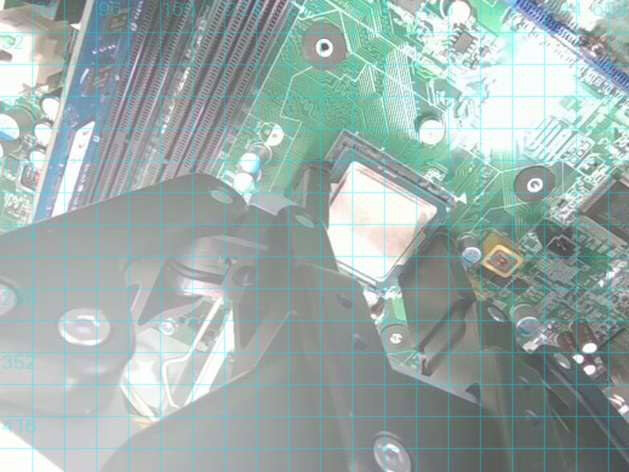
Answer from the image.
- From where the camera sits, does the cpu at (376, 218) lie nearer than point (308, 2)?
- No
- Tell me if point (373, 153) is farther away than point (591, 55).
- Yes
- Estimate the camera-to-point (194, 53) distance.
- About 0.135 m
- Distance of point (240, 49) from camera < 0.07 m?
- No
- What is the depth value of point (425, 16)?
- About 0.126 m
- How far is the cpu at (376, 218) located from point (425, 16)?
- About 0.058 m
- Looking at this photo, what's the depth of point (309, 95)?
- About 0.139 m
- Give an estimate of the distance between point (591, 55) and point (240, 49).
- About 0.089 m
